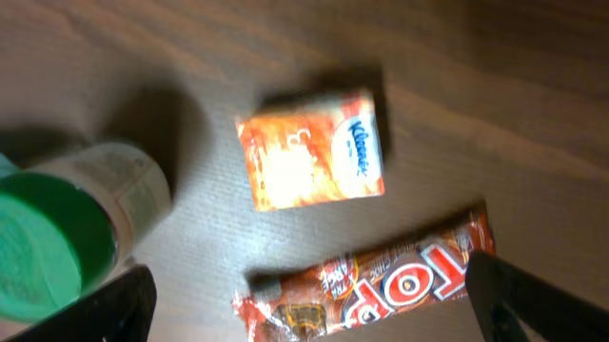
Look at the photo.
(1) Say whether the small round container at x=86, y=202 is left of the gripper.
Solution: Yep.
(2) what's the forward distance to the small round container at x=86, y=202 from the fingertips along the tool axis
Solution: 4.6 cm.
